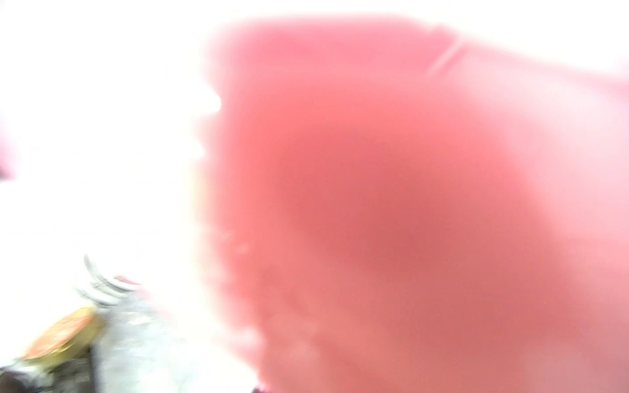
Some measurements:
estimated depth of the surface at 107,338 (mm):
411
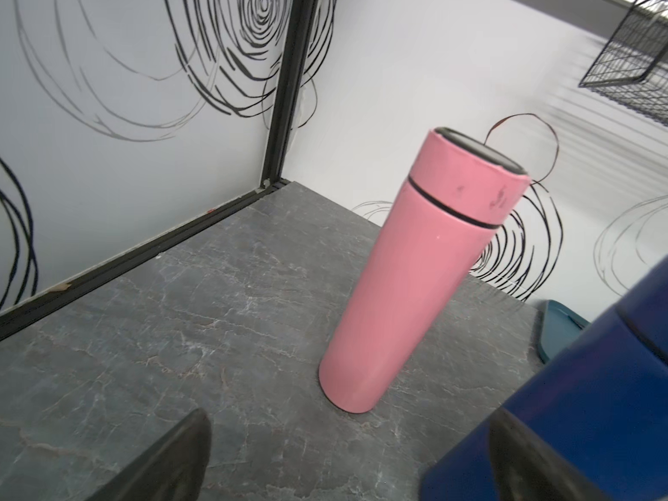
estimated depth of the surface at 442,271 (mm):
169
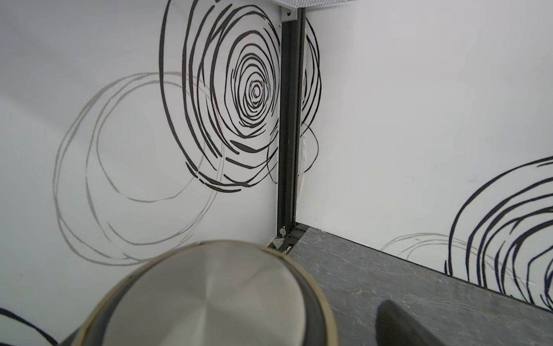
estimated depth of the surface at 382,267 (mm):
426
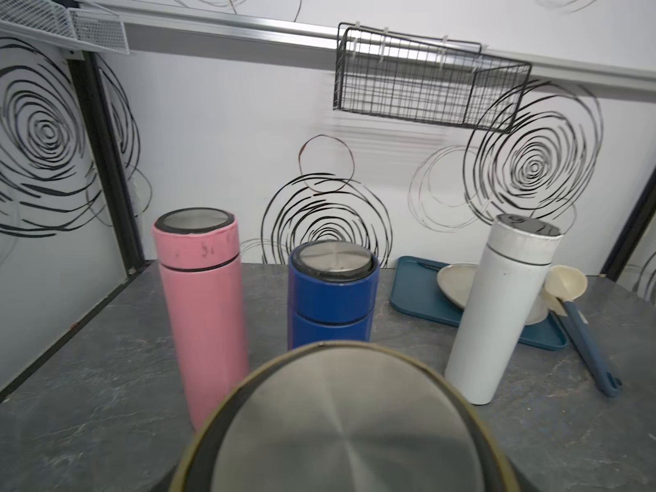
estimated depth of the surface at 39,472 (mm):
271
